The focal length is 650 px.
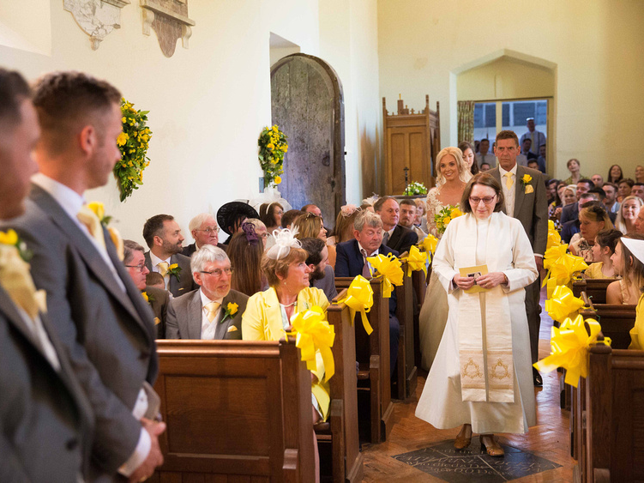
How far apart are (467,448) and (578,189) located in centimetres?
741

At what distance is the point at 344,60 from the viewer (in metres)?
11.7

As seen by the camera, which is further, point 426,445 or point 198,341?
point 426,445

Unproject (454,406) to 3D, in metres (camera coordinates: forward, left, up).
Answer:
(3.97, -0.81, -1.00)

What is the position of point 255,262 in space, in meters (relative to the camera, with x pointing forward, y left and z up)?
(4.06, 0.41, -0.13)

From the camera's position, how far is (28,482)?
1.16m

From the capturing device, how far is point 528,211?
16.2 feet

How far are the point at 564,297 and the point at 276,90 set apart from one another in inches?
279

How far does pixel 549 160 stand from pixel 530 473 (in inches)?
471

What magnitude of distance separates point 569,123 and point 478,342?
1130 cm

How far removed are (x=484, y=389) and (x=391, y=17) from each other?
11893 millimetres

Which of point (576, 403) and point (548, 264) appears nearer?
point (576, 403)

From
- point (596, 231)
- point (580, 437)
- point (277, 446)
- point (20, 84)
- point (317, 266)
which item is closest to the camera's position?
point (20, 84)

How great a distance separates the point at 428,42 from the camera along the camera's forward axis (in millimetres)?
14074

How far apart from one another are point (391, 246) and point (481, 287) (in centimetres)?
202

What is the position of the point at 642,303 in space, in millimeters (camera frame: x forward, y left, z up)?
(3116, -1531, -295)

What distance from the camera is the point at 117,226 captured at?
514 cm

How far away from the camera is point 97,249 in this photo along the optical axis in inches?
58.5

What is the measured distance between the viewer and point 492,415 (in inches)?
152

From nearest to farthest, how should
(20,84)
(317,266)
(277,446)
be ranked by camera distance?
(20,84), (277,446), (317,266)

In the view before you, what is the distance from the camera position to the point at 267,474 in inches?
104

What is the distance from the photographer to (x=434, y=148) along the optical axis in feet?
45.2
